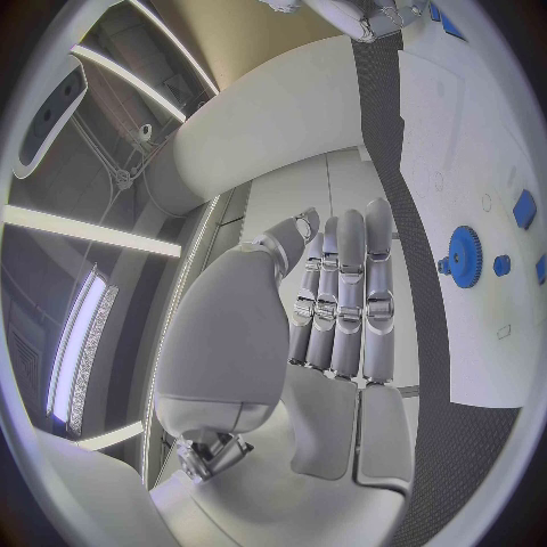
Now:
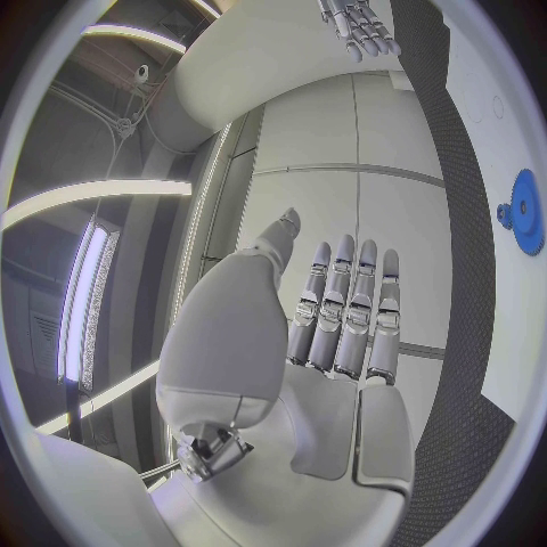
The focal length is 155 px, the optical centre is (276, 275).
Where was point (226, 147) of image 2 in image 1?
[214, 215]
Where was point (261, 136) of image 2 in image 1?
[248, 207]
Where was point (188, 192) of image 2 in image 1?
[177, 253]
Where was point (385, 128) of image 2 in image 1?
[356, 197]
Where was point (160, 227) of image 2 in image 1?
[146, 284]
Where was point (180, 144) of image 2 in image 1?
[172, 206]
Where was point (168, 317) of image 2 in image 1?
[149, 377]
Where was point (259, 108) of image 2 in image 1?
[245, 185]
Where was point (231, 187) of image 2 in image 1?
[218, 254]
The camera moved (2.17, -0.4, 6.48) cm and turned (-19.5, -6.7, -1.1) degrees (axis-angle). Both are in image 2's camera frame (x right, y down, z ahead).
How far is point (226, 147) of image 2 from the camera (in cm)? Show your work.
In image 1: (214, 215)
Lens distortion: too large to triangulate
Depth ≈ 165.8 cm
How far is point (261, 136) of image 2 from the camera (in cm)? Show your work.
In image 1: (248, 207)
Lens distortion: too large to triangulate
Depth ≈ 123.2 cm
